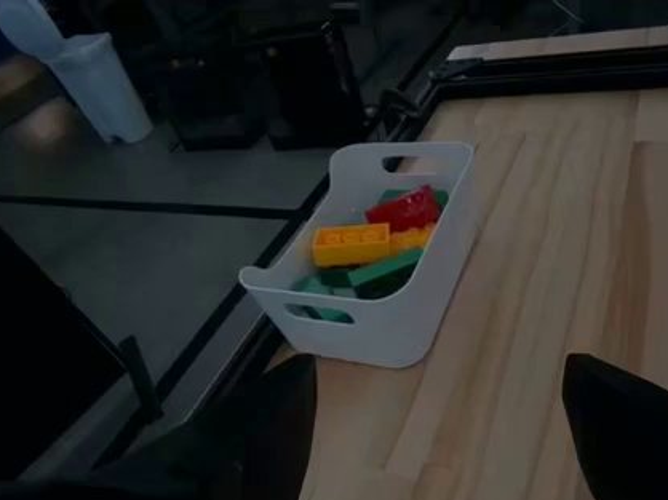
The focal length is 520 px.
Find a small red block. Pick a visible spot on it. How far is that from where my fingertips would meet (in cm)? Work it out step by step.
Where the fingertips would meet: pixel (449, 382), depth ≈ 11.0 cm
Small red block: pixel (406, 213), depth ≈ 46.4 cm
Ahead = object depth − fingertip depth = 46.4 − 11.0 = 35.4 cm
Right of the fingertips ≈ -0.5 cm
Down from the fingertips ≈ -9.0 cm
Total distance = √(ahead² + right² + down²) = √(35.4² + (-0.5)² + (-9.0)²) = 36.5 cm
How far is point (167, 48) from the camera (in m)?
2.790
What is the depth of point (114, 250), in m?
2.409
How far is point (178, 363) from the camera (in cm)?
173.2
